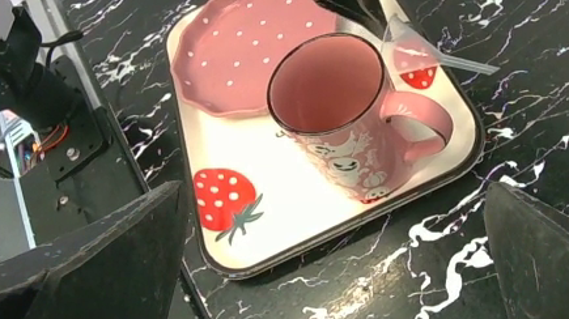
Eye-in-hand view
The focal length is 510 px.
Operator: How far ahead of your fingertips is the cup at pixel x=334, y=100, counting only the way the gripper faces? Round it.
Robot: Approx. 19 cm
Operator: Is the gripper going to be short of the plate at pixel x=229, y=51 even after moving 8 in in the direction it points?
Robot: Yes
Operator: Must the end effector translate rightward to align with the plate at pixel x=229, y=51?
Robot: No
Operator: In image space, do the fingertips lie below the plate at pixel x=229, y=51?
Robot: Yes
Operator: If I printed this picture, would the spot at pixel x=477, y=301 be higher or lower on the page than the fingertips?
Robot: Lower
